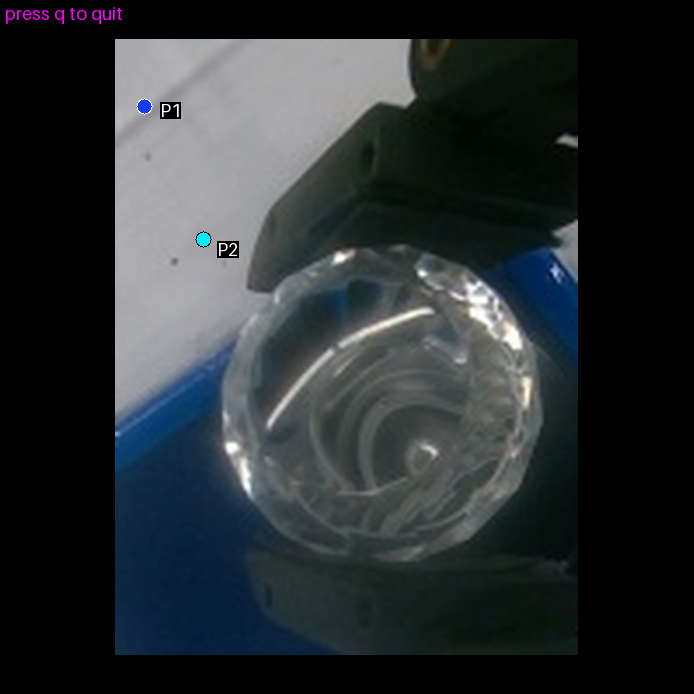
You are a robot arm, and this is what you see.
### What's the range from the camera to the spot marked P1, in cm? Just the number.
20.4

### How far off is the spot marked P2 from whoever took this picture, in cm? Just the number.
18.7

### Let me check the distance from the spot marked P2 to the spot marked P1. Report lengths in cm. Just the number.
4.3

